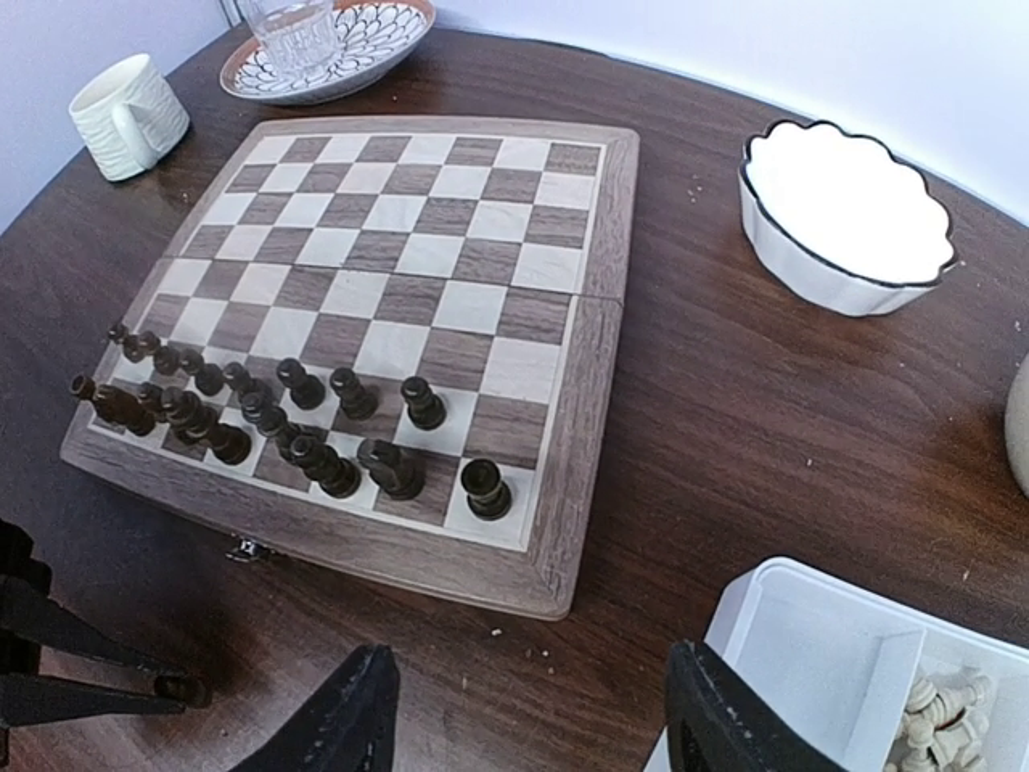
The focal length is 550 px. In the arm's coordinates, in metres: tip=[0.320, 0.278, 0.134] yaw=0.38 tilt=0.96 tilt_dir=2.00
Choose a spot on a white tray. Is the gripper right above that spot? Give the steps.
White tray: at (830, 652)
Where the gripper would land: (552, 675)
Gap right in the picture ≈ 0.120 m
Gap up in the picture ≈ -0.004 m
Picture right, in the arm's axes = (cos(yaw), sin(yaw)) = (cos(0.38), sin(0.38)) = (0.929, 0.371)
Picture up, in the arm's axes = (-sin(yaw), cos(yaw)) = (-0.371, 0.929)
Move = gap right × picture right + gap up × picture up = 0.120 × (0.929, 0.371) + (-0.004) × (-0.371, 0.929) = (0.113, 0.041) m
Target = tip + move = (0.320, 0.278) + (0.113, 0.041) = (0.433, 0.319) m
Length of the move = √(0.113² + 0.041²) = 0.120 m
Lined up (within 0.02 m)? 0.120 ≥ 0.02, so no
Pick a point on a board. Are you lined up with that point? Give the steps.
Board: at (447, 250)
Where the gripper would land: (552, 675)
Gap right in the picture ≈ -0.046 m
Gap up in the picture ≈ 0.199 m
Picture right, in the arm's axes = (cos(yaw), sin(yaw)) = (cos(0.38), sin(0.38)) = (0.929, 0.371)
Picture up, in the arm's axes = (-sin(yaw), cos(yaw)) = (-0.371, 0.929)
Move = gap right × picture right + gap up × picture up = -0.046 × (0.929, 0.371) + 0.199 × (-0.371, 0.929) = (-0.117, 0.168) m
Target = tip + move = (0.320, 0.278) + (-0.117, 0.168) = (0.203, 0.446) m
Length of the move = √((-0.117)² + 0.168²) = 0.205 m
Lined up (within 0.02 m)? 0.205 ≥ 0.02, so no
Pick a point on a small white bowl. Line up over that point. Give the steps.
Small white bowl: at (844, 221)
Where the gripper would land: (552, 675)
Gap right in the picture ≈ 0.199 m
Gap up in the picture ≈ 0.238 m
Picture right, in the arm's axes = (cos(yaw), sin(yaw)) = (cos(0.38), sin(0.38)) = (0.929, 0.371)
Picture up, in the arm's axes = (-sin(yaw), cos(yaw)) = (-0.371, 0.929)
Move = gap right × picture right + gap up × picture up = 0.199 × (0.929, 0.371) + 0.238 × (-0.371, 0.929) = (0.097, 0.295) m
Target = tip + move = (0.320, 0.278) + (0.097, 0.295) = (0.417, 0.573) m
Length of the move = √(0.097² + 0.295²) = 0.311 m
Lined up to begin with (within 0.02 m)? 0.311 ≥ 0.02, so no
